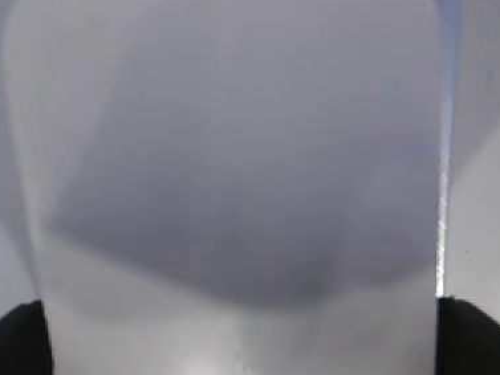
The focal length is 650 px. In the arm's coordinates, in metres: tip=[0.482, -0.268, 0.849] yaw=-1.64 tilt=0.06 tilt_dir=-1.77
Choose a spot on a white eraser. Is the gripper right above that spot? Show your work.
White eraser: pixel (231, 231)
Spot straight below the gripper: (239, 341)
Gap right in the picture: about -0.003 m
Gap up in the picture: about 0.028 m
Picture right, in the arm's axes = (cos(yaw), sin(yaw)) = (cos(-1.64), sin(-1.64)) = (-0.069, -0.998)
Picture up, in the arm's axes = (-sin(yaw), cos(yaw)) = (0.998, -0.069)
Move = gap right * picture right + gap up * picture up = -0.003 * (-0.069, -0.998) + 0.028 * (0.998, -0.069) = (0.028, 0.001) m
Target = tip + move = (0.482, -0.268) + (0.028, 0.001) = (0.510, -0.267) m
Length of the move = sqrt(0.028^2 + 0.001^2) = 0.028 m
Lined up (within 0.02 m)? 0.028 >= 0.02, so no
